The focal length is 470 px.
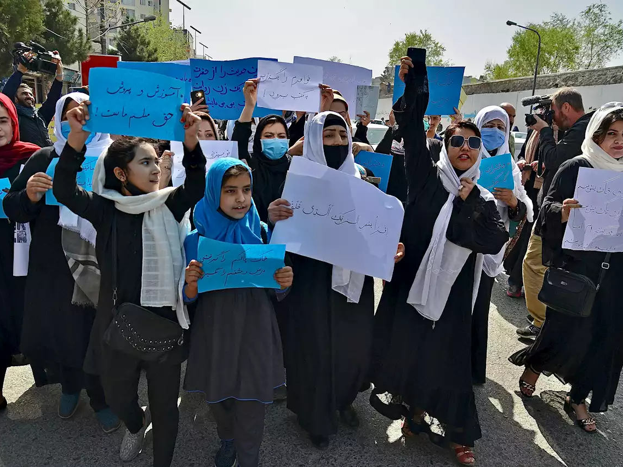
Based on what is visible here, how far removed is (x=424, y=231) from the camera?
97.5 inches

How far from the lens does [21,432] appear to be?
8.69 ft

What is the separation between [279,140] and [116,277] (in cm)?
126

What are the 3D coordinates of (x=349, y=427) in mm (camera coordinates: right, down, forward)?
(227, 1147, 2746)

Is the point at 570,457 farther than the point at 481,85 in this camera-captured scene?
No

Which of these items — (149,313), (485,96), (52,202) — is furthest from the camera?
(485,96)

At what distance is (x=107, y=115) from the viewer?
1.92m

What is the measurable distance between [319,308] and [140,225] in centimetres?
101

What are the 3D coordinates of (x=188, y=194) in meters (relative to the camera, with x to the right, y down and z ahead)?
(-0.56, -0.18, 2.12)

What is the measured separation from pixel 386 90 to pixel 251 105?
3865 cm

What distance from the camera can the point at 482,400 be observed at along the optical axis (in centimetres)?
312

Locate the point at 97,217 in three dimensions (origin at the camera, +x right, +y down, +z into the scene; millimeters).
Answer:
(-963, -74, 2113)

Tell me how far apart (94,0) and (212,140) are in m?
22.2

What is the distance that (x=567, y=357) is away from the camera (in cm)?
285

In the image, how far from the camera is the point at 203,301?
2.19 meters

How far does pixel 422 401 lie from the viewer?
8.05 feet

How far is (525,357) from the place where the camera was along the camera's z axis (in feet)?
10.1

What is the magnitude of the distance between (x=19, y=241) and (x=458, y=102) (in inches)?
136

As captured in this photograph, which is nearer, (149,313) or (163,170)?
(149,313)

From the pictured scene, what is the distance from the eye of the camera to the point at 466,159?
2372 mm

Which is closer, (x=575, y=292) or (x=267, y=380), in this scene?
(x=267, y=380)

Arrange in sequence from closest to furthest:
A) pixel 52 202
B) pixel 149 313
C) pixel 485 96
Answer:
1. pixel 149 313
2. pixel 52 202
3. pixel 485 96

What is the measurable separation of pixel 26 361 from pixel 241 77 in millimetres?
2527
